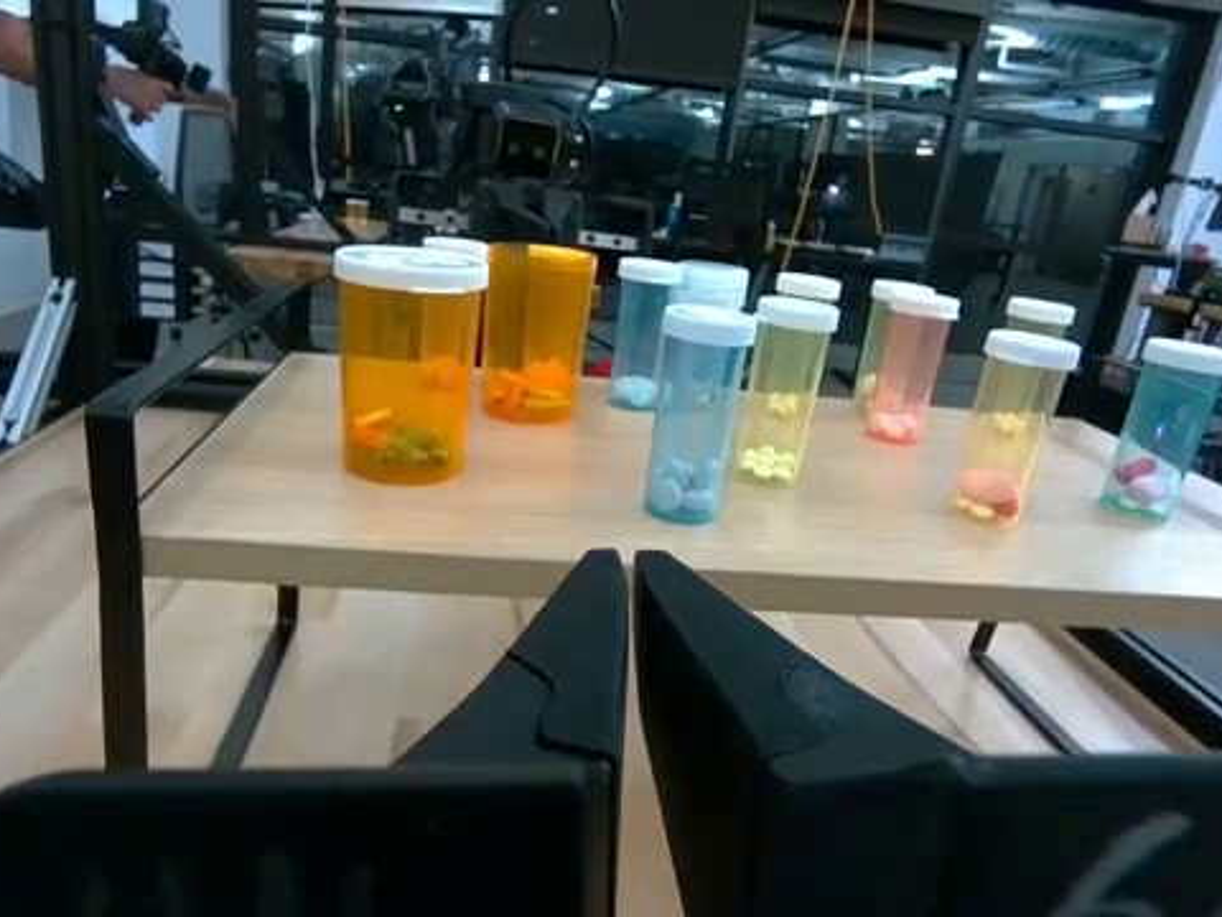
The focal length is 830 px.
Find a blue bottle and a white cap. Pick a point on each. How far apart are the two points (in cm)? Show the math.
Blue bottle: pixel (709, 334), depth ≈ 22.7 cm
White cap: pixel (408, 268), depth ≈ 23.6 cm
Difference in the image plane ≈ 8.6 cm
Depth difference = 23.6 - 22.7 = 0.9 cm
Straight-line distance = √(difference in the image plane² + depth difference²) = √(8.6² + 0.9²) = 8.6 cm
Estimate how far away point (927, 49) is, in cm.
444.8
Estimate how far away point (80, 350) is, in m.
0.71
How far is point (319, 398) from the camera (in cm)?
32.6
